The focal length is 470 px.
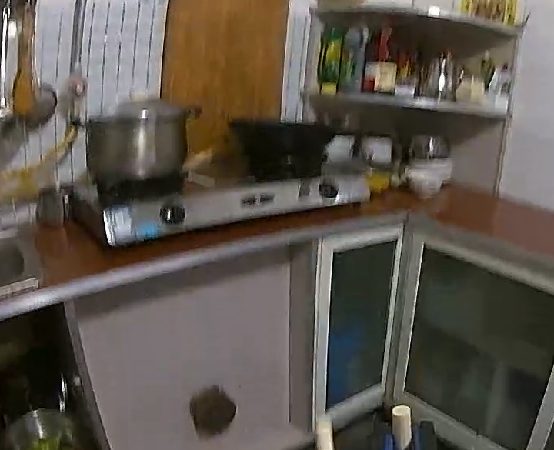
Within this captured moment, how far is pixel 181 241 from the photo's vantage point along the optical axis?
3.197ft

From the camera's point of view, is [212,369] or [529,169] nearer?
[212,369]

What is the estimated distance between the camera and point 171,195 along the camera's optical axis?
98.3cm

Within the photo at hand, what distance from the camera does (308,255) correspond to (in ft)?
3.75

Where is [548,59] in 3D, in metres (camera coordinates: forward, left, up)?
(1.395, -0.881, 0.624)

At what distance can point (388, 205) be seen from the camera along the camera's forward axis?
133.4 centimetres

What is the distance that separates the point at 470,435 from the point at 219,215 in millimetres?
924

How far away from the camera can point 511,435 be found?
1.07 meters

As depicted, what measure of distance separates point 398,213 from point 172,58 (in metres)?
0.81

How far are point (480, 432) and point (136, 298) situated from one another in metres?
0.99

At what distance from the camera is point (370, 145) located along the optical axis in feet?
5.52

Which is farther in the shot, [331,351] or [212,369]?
[331,351]

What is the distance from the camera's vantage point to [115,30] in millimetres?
1244

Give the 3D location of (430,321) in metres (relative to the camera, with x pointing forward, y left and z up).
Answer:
(1.284, -0.435, -0.271)

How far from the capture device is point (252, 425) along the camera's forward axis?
1.23 m

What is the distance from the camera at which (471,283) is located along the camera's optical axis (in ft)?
3.75

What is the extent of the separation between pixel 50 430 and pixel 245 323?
568 mm

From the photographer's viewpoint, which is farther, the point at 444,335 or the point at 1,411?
the point at 444,335

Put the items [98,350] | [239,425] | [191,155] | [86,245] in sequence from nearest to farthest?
[98,350]
[86,245]
[239,425]
[191,155]

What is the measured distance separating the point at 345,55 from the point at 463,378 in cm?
115.1

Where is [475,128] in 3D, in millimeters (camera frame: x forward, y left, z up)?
(1679, -728, 389)

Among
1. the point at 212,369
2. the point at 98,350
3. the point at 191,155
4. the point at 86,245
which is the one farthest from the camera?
the point at 191,155

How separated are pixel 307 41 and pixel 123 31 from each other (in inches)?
26.28
